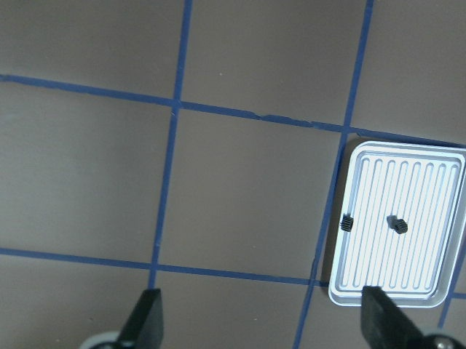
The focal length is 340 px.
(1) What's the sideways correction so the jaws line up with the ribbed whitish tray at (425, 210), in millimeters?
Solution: right by 275 millimeters
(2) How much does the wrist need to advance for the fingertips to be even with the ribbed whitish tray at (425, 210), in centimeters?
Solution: 34.9 centimeters
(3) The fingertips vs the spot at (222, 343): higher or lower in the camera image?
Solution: higher
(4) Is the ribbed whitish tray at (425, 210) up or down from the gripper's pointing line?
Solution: down
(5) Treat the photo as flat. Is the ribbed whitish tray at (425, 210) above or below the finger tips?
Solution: above
